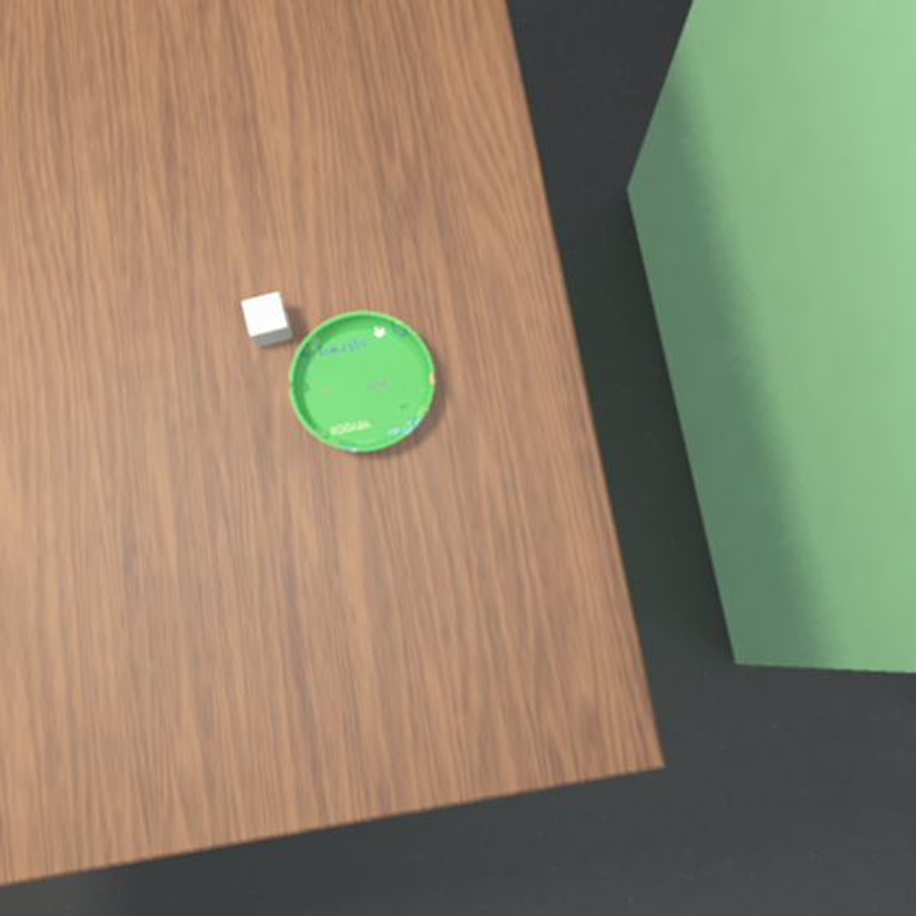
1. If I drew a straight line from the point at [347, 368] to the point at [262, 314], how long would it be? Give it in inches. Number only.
2.4
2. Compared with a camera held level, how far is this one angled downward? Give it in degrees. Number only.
78
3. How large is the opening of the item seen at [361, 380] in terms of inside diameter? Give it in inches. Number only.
3.3
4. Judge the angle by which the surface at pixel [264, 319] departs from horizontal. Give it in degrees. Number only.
0
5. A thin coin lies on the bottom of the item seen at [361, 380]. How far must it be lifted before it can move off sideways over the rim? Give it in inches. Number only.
0.5
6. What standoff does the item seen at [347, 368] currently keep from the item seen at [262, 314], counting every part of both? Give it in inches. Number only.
0.5
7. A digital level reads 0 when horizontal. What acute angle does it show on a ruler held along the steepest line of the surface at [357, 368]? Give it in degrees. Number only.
0
